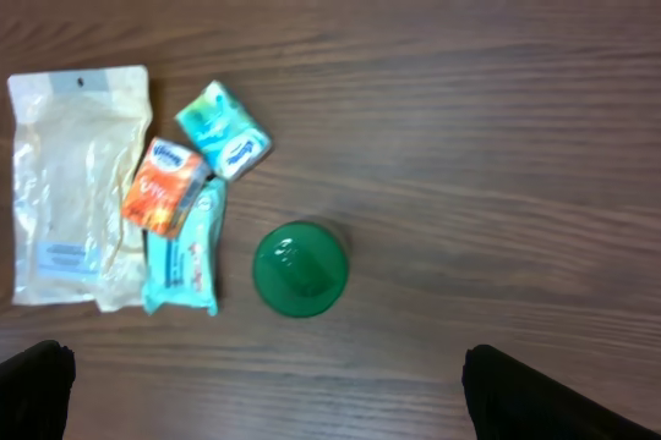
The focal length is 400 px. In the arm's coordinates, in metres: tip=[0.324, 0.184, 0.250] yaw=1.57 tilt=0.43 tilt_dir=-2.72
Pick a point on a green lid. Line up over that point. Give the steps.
Green lid: at (299, 269)
Spot straight below the gripper: (325, 261)
Error right in the image: about -0.017 m
Error up in the image: about -0.005 m
Image right, in the arm's axes = (cos(yaw), sin(yaw)) = (cos(1.57), sin(1.57)) = (0.001, 1.000)
Image up, in the arm's axes = (-sin(yaw), cos(yaw)) = (-1.000, 0.001)
Move = error right * image right + error up * image up = -0.017 * (0.001, 1.000) + (-0.005) * (-1.000, 0.001) = (0.005, -0.017) m
Goal = tip + move = (0.324, 0.184) + (0.005, -0.017) = (0.329, 0.167) m
Length of the move = sqrt(0.005^2 + (-0.017)^2) = 0.018 m
Lined up before moving (within 0.02 m)? 0.018 < 0.02, so yes
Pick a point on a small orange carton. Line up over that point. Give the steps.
Small orange carton: at (174, 170)
Spot straight below the gripper: (325, 261)
Error right in the image: about -0.128 m
Error up in the image: about 0.066 m
Image right, in the arm's axes = (cos(yaw), sin(yaw)) = (cos(1.57), sin(1.57)) = (0.001, 1.000)
Image up, in the arm's axes = (-sin(yaw), cos(yaw)) = (-1.000, 0.001)
Move = error right * image right + error up * image up = -0.128 * (0.001, 1.000) + 0.066 * (-1.000, 0.001) = (-0.066, -0.128) m
Goal = tip + move = (0.324, 0.184) + (-0.066, -0.128) = (0.258, 0.056) m
Length of the move = sqrt((-0.066)^2 + (-0.128)^2) = 0.144 m
Lined up before moving (within 0.02 m)? 0.144 >= 0.02, so no
